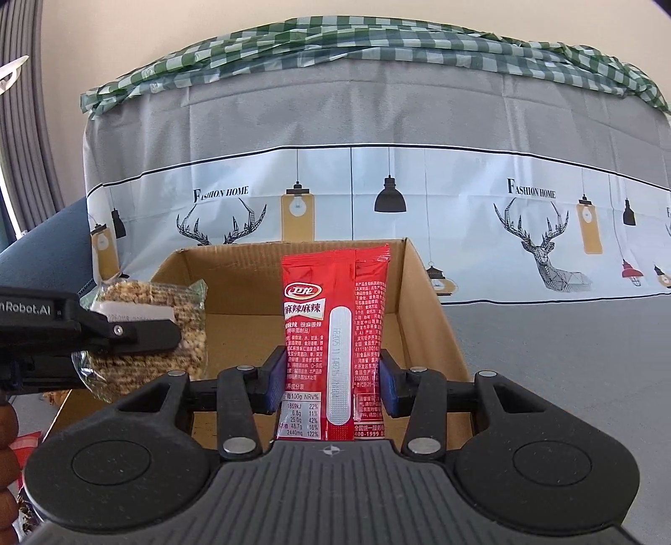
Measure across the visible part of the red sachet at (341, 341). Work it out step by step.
True size ≈ 3.9 cm
Endpoints: (286, 340), (380, 343)
Size in the image = √((380 - 286)² + (343 - 340)²) = 94 px
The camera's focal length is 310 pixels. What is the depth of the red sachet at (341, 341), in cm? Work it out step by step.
Depth = focal length × true size / size in the image = 310 × 3.9 / 94 = 12.9 cm
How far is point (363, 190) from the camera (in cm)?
54.9
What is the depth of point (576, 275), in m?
0.47
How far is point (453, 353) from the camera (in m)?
0.20
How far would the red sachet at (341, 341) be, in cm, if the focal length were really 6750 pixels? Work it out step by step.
Depth = focal length × true size / size in the image = 6750 × 3.9 / 94 = 280.1 cm
